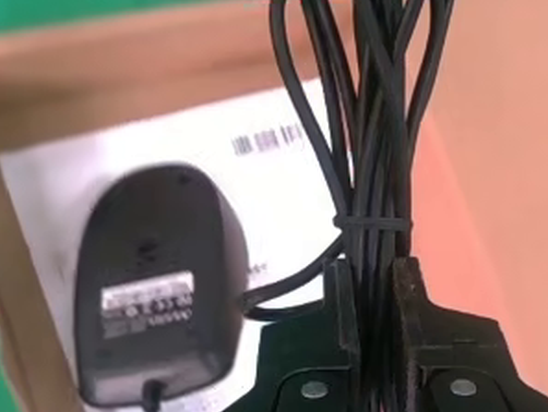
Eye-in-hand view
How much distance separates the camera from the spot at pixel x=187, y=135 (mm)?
The spot at pixel x=187, y=135 lies at roughly 354 mm from the camera.
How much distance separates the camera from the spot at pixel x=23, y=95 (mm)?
The spot at pixel x=23, y=95 lies at roughly 329 mm from the camera.
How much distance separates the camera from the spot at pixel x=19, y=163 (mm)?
The spot at pixel x=19, y=163 lies at roughly 326 mm from the camera.
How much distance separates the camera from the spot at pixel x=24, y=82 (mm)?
The spot at pixel x=24, y=82 lies at roughly 326 mm from the camera.
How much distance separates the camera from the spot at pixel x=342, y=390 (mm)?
The spot at pixel x=342, y=390 lies at roughly 113 mm from the camera.
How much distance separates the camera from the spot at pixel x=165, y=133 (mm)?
The spot at pixel x=165, y=133 lies at roughly 351 mm from the camera.
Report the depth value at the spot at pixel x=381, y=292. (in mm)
The estimated depth of the spot at pixel x=381, y=292 from the camera is 145 mm.
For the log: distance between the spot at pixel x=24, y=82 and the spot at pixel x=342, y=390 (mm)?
The direct distance between the spot at pixel x=24, y=82 and the spot at pixel x=342, y=390 works out to 249 mm.
